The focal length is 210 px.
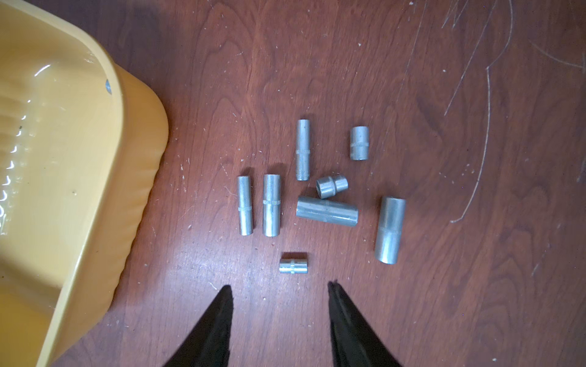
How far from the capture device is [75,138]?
18.8 centimetres

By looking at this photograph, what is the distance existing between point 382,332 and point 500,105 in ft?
0.63

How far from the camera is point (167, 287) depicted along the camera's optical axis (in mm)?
189

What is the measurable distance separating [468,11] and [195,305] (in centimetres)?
31.6

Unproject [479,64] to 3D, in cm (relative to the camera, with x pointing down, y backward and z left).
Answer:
(-8.2, -15.5, -14.7)

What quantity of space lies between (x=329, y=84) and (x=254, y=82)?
0.06 m

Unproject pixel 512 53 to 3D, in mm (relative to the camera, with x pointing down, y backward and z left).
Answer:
(-89, -153, -170)

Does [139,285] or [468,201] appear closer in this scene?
[468,201]

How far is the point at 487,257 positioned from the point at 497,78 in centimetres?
12.8

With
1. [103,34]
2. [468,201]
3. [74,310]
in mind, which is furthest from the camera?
[103,34]

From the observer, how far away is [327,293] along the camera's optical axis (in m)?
0.18

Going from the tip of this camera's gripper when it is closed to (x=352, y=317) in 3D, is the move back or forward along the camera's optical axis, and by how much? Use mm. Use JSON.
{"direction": "back", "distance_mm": 23}

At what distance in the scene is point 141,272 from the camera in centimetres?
19.1

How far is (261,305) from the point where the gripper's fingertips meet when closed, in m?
0.10

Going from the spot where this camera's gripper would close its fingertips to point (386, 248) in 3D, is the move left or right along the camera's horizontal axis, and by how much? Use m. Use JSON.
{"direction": "right", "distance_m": 0.076}

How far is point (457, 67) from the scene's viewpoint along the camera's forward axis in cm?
15.7

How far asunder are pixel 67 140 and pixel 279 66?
20.4cm

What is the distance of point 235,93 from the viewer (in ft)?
0.57

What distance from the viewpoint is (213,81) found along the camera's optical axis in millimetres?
176

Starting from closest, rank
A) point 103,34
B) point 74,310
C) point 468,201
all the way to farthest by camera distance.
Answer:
point 74,310
point 468,201
point 103,34

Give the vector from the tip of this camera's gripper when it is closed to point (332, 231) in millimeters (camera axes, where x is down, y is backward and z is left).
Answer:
(-11, -78, -39)

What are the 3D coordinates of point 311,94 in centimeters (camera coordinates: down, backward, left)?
(-6.6, -16.9, -2.2)

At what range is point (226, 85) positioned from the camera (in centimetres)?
17.6

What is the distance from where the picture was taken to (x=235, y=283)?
0.18m

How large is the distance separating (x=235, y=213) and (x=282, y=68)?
0.394ft

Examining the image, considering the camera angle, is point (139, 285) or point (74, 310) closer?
point (74, 310)

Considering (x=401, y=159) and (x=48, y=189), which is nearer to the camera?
(x=401, y=159)
